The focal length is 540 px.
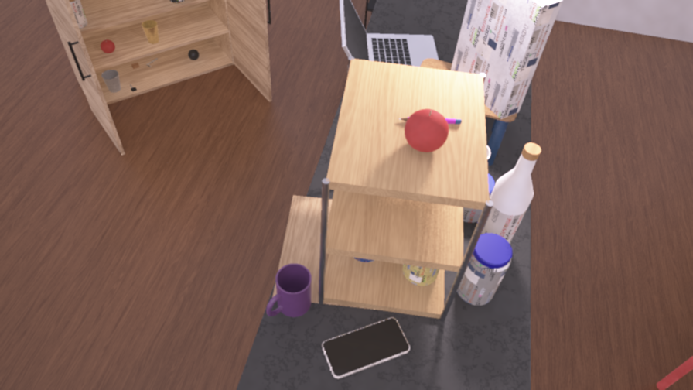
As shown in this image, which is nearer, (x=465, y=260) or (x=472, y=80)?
(x=465, y=260)

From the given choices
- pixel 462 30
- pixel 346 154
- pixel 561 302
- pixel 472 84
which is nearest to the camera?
pixel 346 154

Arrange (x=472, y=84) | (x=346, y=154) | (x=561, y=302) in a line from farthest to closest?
(x=561, y=302), (x=472, y=84), (x=346, y=154)

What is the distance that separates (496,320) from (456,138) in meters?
0.420

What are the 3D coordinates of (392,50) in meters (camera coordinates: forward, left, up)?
(1.650, -0.140, 0.439)

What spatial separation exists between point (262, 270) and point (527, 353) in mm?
1191

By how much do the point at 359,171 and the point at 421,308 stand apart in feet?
1.264

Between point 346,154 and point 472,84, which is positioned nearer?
point 346,154

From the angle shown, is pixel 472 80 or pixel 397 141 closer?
pixel 397 141

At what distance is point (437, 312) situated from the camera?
1082 mm

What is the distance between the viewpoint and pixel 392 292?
1.105 metres

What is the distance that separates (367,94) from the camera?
0.956 metres

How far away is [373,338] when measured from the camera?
3.440 ft

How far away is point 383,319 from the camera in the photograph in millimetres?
1084

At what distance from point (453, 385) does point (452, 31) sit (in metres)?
1.171

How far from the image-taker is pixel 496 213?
1.097 m

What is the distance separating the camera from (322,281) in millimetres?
1031

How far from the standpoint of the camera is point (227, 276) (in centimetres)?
201.5

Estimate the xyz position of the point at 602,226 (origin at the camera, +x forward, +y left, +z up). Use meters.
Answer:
(2.271, -1.074, -0.131)

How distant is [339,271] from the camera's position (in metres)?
1.129

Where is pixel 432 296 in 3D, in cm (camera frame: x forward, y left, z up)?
(110.4, -17.6, -20.7)

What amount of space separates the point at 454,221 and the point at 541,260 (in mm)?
1286
